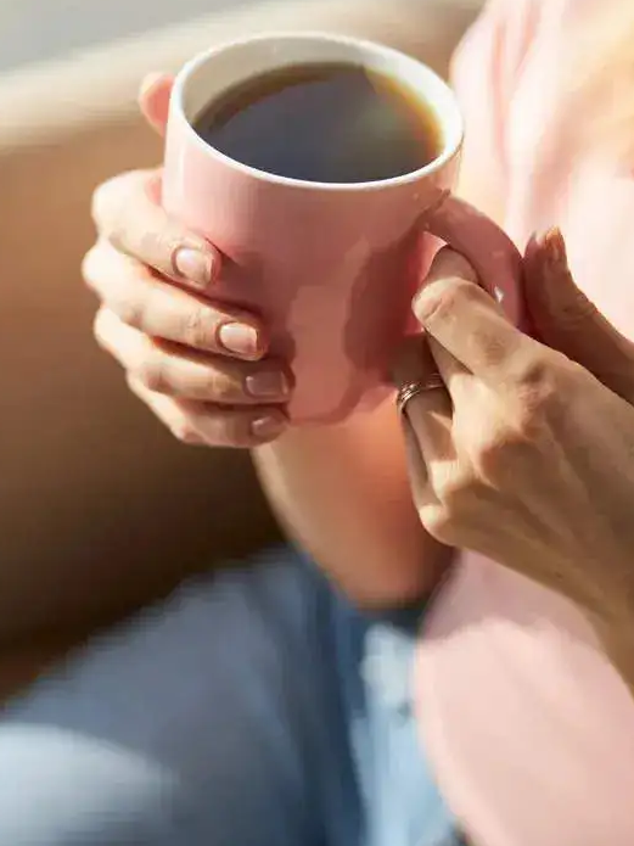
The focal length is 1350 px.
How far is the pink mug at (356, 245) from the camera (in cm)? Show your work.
Endpoints: (198, 55), (383, 398)
Actual size ≈ 14.7 cm
Apparent size = √((383 - 198)² + (398 - 55)²) = 390 px
Depth = focal length × actual size / apparent size = 1350 × 14.7 / 390 = 50.9 cm
